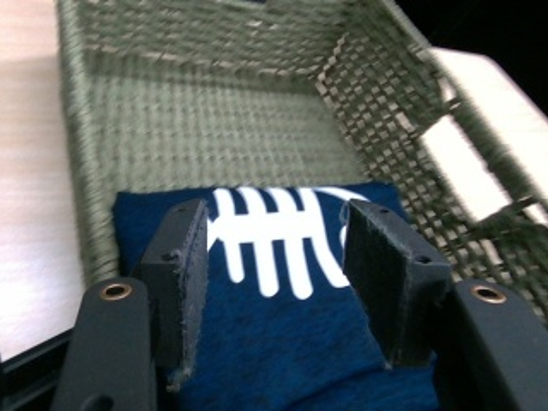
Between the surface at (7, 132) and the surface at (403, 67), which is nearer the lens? the surface at (7, 132)
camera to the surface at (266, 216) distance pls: approx. 21.5cm
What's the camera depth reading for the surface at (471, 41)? approx. 150.2cm
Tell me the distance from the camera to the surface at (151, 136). approx. 27.9cm
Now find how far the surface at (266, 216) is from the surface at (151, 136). approx. 12.5cm
